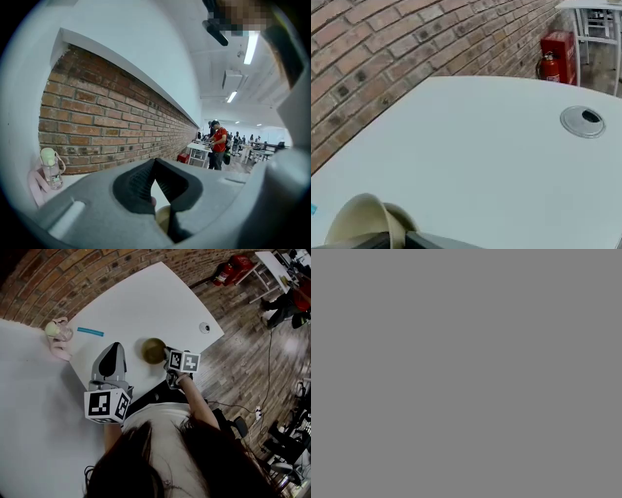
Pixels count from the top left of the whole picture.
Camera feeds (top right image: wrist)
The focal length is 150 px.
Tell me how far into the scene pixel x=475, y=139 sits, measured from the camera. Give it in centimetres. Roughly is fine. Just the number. 25
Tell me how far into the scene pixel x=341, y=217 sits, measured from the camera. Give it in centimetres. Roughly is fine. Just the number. 9
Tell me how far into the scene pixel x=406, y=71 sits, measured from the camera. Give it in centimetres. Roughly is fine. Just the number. 53
